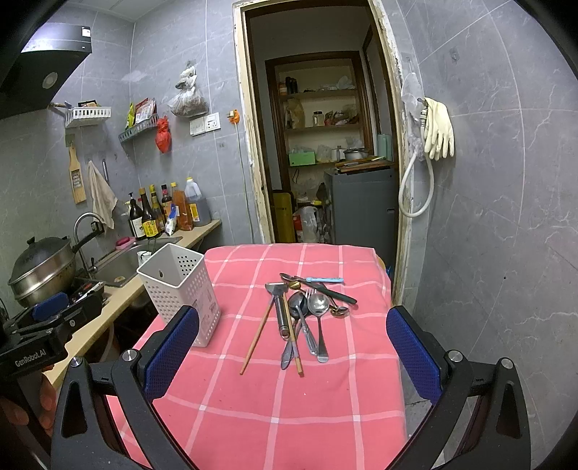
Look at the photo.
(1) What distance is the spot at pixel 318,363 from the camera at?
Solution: 30.5cm
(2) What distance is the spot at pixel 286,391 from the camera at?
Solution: 26.5cm
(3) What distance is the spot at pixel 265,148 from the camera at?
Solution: 108.8cm
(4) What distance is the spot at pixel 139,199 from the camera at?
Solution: 103.7cm
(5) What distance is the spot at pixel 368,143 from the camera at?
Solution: 189.3cm
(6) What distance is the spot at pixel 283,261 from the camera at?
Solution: 59.0cm
